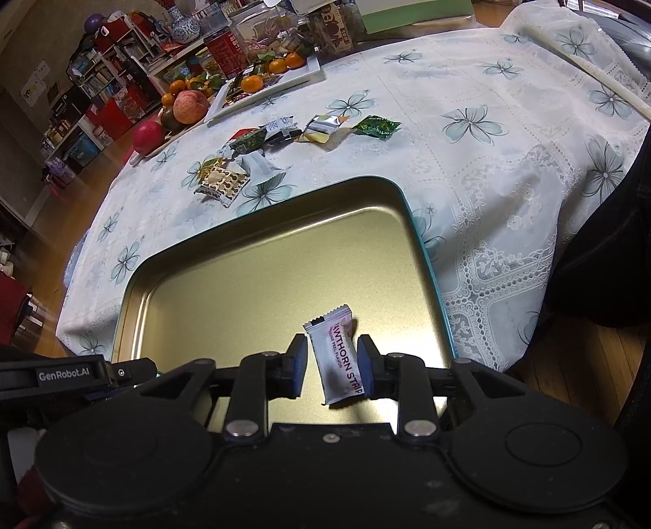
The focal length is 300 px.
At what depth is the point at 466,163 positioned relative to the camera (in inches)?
10.08

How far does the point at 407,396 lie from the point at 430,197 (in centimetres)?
21.8

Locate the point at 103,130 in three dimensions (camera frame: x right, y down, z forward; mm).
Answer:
(-2382, -1409, 2229)

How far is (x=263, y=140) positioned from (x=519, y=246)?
340mm

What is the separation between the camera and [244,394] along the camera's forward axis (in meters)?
0.07

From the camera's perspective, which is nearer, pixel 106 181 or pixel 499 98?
pixel 499 98

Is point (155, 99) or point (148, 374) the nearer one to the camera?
point (148, 374)

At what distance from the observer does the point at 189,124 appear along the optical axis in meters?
0.59

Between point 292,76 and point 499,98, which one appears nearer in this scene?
point 499,98

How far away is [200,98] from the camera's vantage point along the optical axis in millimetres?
542

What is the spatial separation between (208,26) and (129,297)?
280.2 cm

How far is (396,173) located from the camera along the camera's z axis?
0.28 meters

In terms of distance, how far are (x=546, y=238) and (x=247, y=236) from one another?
27.2cm

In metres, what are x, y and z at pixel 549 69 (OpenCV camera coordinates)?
(0.340, -0.309, 0.307)

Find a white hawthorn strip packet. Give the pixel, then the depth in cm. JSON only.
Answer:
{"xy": [335, 358], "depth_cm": 18.9}

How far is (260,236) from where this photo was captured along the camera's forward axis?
0.29 m

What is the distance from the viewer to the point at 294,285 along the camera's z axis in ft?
0.83

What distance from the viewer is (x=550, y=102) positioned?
10.13 inches
